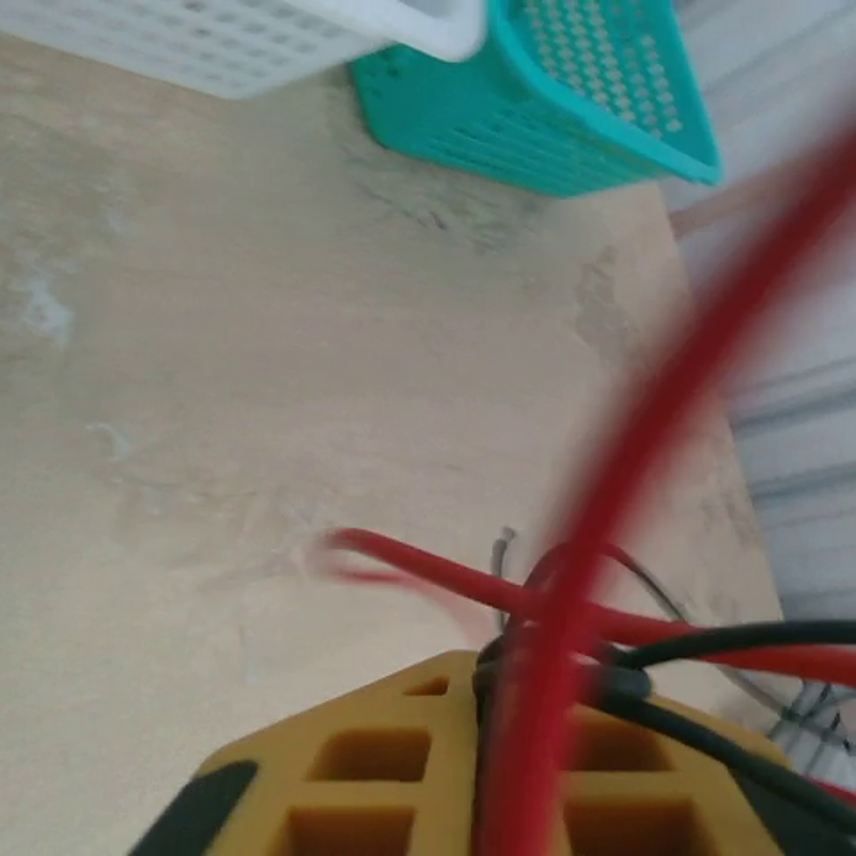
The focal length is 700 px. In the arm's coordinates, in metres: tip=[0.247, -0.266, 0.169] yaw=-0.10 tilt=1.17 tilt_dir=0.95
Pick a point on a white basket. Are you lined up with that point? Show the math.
White basket: pixel (229, 49)
Spot straight below the gripper: (40, 721)
Gap right in the image ~ -0.018 m (measured in the arm's xy plane; from this camera angle, the point appears right of the landing spot)
Gap up in the image ~ 0.206 m
Image right, in the arm's axes = (cos(yaw), sin(yaw)) = (cos(-0.10), sin(-0.10)) = (0.995, -0.100)
Image up, in the arm's axes = (-sin(yaw), cos(yaw)) = (0.100, 0.995)
Move = gap right * image right + gap up * image up = -0.018 * (0.995, -0.100) + 0.206 * (0.100, 0.995) = (0.003, 0.207) m
Goal = tip + move = (0.247, -0.266) + (0.003, 0.207) = (0.250, -0.059) m
Distance to move = sqrt(0.003**2 + 0.207**2) = 0.207 m
Lined up (within 0.02 m)? 0.207 >= 0.02, so no
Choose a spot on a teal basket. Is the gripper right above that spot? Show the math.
Teal basket: pixel (575, 102)
Spot straight below the gripper: (40, 721)
Gap right in the image ~ 0.104 m
Gap up in the image ~ 0.247 m
Image right, in the arm's axes = (cos(yaw), sin(yaw)) = (cos(-0.10), sin(-0.10)) = (0.995, -0.100)
Image up, in the arm's axes = (-sin(yaw), cos(yaw)) = (0.100, 0.995)
Move = gap right * image right + gap up * image up = 0.104 * (0.995, -0.100) + 0.247 * (0.100, 0.995) = (0.128, 0.235) m
Goal = tip + move = (0.247, -0.266) + (0.128, 0.235) = (0.375, -0.031) m
Distance to move = sqrt(0.128**2 + 0.235**2) = 0.268 m
Lined up (within 0.02 m)? 0.268 >= 0.02, so no
